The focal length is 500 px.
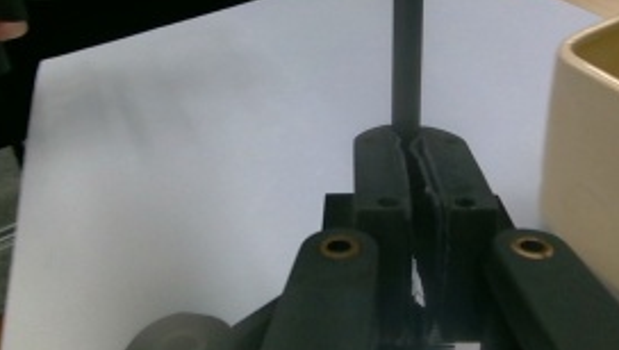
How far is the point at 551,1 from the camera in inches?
17.83

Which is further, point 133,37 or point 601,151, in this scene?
point 133,37

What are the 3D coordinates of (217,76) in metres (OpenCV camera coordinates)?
(-0.084, -0.093, 0.466)

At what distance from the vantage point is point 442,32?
44.6 centimetres

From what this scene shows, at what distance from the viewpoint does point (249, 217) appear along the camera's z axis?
32.1 cm

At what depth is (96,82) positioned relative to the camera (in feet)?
1.648

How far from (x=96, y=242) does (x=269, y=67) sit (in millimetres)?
215

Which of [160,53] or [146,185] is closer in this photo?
[146,185]

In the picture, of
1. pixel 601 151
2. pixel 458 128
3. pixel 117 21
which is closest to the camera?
pixel 601 151

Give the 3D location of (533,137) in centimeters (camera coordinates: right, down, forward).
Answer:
(15.1, -2.5, 31.8)

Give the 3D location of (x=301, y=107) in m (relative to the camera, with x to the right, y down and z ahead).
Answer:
(-0.005, -0.055, 0.399)

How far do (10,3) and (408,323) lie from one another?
12.36 inches

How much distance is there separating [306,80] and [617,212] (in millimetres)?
285

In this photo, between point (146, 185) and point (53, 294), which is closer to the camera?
point (53, 294)

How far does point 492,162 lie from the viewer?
1.019ft

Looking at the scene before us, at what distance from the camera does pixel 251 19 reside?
0.550m

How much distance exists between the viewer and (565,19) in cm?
42.2

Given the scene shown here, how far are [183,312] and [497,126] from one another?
0.233m

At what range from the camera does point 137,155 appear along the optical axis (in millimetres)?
395

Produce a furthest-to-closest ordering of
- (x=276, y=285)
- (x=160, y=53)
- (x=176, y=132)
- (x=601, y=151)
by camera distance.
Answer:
(x=160, y=53)
(x=176, y=132)
(x=276, y=285)
(x=601, y=151)

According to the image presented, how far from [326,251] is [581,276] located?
34mm

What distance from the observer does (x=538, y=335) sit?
54 mm

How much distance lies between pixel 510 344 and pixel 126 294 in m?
0.268
